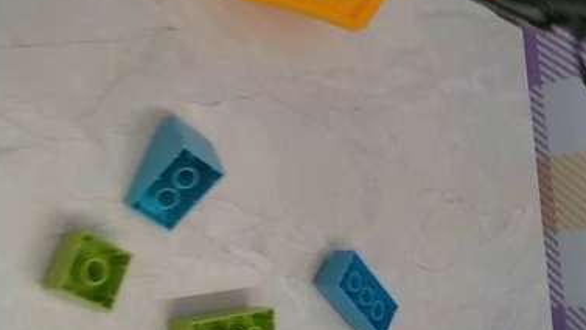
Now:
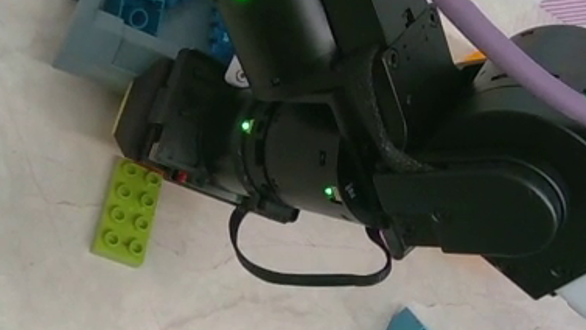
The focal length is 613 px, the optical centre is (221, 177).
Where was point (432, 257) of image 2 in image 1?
[217, 39]
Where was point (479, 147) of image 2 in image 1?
moved
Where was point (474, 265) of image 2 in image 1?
[277, 34]
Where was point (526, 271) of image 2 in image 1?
moved
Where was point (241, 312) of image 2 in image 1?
out of view
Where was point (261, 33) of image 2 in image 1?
moved
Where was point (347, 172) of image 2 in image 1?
out of view
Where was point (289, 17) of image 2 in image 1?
moved
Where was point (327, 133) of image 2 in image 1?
out of view
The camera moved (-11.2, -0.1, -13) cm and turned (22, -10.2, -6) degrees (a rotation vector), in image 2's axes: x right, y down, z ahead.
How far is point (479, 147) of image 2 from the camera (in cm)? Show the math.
Same point in image 1: it moved, so can't triangulate
Depth ≈ 19.0 cm
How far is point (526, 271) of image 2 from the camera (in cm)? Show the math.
Same point in image 1: it moved, so can't triangulate
Depth ≈ 20.4 cm
